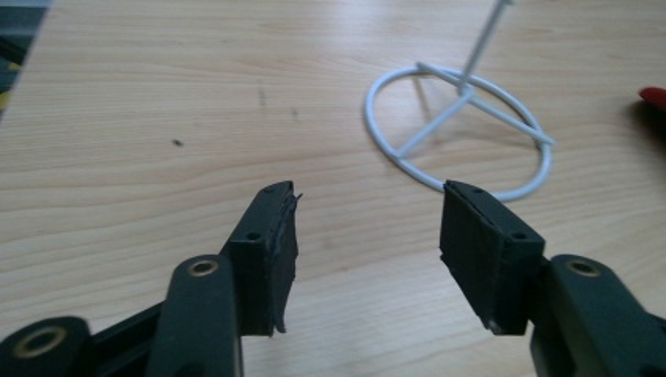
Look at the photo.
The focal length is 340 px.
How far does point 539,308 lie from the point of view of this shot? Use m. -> 0.071
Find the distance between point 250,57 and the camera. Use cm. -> 26.5
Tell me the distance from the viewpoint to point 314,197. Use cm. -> 19.3
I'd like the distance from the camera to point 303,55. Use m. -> 0.277
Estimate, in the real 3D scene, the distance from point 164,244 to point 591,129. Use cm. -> 32.0
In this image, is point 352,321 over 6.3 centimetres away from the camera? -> yes
